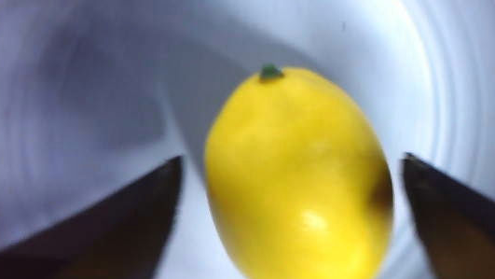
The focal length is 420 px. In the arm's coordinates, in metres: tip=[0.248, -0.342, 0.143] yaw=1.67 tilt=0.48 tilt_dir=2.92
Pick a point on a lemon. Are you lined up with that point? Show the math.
Lemon: at (302, 185)
Where the gripper would land: (293, 168)
Error right in the image: about -0.001 m
Error up in the image: about -0.002 m
Image right, in the arm's axes = (cos(yaw), sin(yaw)) = (cos(1.67), sin(1.67)) = (-0.099, 0.995)
Image up, in the arm's axes = (-sin(yaw), cos(yaw)) = (-0.995, -0.099)
Move = error right * image right + error up * image up = -0.001 * (-0.099, 0.995) + (-0.002) * (-0.995, -0.099) = (0.002, -0.001) m
Goal = tip + move = (0.248, -0.342) + (0.002, -0.001) = (0.250, -0.343) m
Length of the move = sqrt(0.002^2 + (-0.001)^2) = 0.002 m
Lined up (within 0.02 m)? 0.002 < 0.02, so yes
